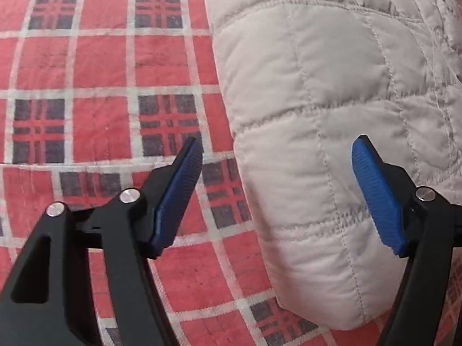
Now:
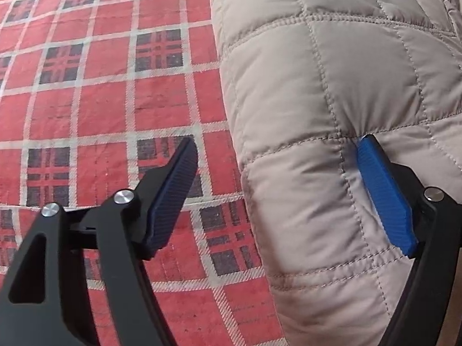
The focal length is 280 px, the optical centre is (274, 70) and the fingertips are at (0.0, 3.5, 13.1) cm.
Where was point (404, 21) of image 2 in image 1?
[372, 8]
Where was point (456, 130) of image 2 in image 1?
[421, 110]
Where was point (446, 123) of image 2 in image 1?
[413, 101]
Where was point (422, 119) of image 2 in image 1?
[393, 94]
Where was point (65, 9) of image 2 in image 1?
out of view
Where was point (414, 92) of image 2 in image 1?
[383, 70]
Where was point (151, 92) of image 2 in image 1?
[151, 50]
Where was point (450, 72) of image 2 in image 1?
[415, 55]
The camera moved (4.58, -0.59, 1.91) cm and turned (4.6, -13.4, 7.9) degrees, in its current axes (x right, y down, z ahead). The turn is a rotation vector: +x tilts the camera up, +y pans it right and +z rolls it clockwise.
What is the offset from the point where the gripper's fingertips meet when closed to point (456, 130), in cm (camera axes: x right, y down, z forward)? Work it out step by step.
In image 1: (421, 110)
Lens distortion: too large to triangulate
Depth ≈ 14.7 cm
Right of the camera ≈ 11.5 cm
Down from the camera ≈ 3.8 cm
Offset = (right, down, depth) - fingertips = (11.5, 3.8, 14.7) - (0.0, 3.5, 13.1) = (11.5, 0.3, 1.6) cm
Is that point where the fingertips would close? no
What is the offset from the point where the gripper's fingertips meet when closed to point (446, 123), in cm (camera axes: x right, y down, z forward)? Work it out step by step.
In image 1: (413, 101)
Lens distortion: too large to triangulate
Depth ≈ 15.0 cm
Right of the camera ≈ 10.8 cm
Down from the camera ≈ 3.3 cm
Offset = (right, down, depth) - fingertips = (10.8, 3.3, 15.0) - (0.0, 3.5, 13.1) = (10.8, -0.2, 1.9) cm
Is that point where the fingertips would close? no
